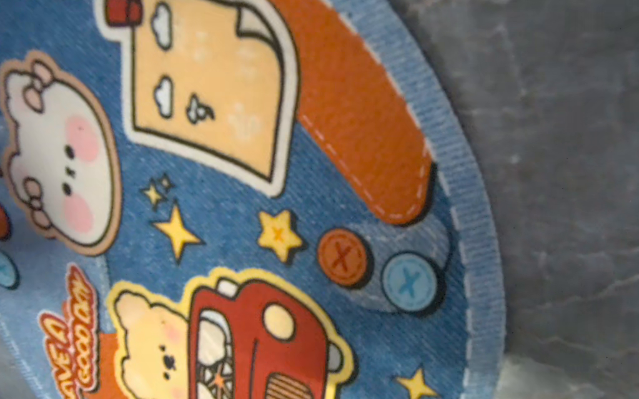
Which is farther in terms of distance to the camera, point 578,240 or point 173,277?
point 173,277

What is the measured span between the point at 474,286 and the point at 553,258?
0.02 m

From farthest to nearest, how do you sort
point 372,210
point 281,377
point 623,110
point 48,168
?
point 48,168 → point 281,377 → point 372,210 → point 623,110

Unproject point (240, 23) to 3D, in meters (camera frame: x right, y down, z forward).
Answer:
(-0.016, -0.035, 0.100)

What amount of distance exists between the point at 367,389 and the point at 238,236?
0.163 feet

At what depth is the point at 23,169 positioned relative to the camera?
146mm

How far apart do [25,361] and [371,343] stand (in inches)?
5.49

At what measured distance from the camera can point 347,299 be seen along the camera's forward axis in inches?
4.01

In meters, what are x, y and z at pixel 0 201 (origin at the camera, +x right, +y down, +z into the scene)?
(-0.097, 0.002, 0.155)

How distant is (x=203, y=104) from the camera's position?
11.0 centimetres

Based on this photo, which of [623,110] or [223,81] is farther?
[223,81]

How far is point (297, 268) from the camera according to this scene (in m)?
0.11

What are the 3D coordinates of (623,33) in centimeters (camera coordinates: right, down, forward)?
(5.2, -2.7, 6.5)

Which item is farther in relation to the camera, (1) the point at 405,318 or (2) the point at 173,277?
(2) the point at 173,277

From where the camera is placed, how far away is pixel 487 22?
0.07 metres

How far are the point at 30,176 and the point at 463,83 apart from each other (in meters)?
0.13

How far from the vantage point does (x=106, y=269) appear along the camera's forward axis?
0.14 meters

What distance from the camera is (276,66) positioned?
98 millimetres

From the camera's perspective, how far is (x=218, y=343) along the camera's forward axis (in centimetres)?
12.6

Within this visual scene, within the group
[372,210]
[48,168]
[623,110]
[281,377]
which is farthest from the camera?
[48,168]

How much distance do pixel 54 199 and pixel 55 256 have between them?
1.8cm

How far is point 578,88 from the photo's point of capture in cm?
7.0

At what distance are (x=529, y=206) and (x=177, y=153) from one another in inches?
3.40
